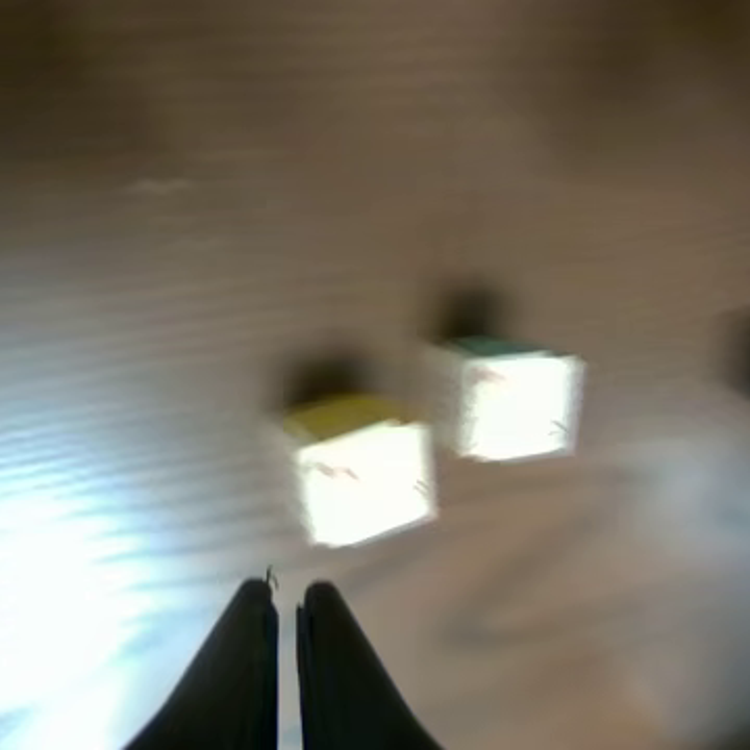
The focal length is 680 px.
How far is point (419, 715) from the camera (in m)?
0.256
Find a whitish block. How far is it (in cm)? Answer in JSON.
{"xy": [359, 451], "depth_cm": 18.2}
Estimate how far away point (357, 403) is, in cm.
20.3
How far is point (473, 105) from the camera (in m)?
0.201
